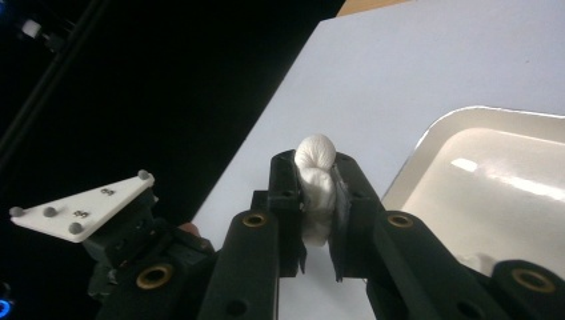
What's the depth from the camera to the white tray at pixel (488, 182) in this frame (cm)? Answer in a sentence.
The range from the camera to the white tray at pixel (488, 182) is 19.1 centimeters.
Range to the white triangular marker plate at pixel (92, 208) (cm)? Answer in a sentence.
The distance from the camera to the white triangular marker plate at pixel (92, 208) is 16.0 centimeters.
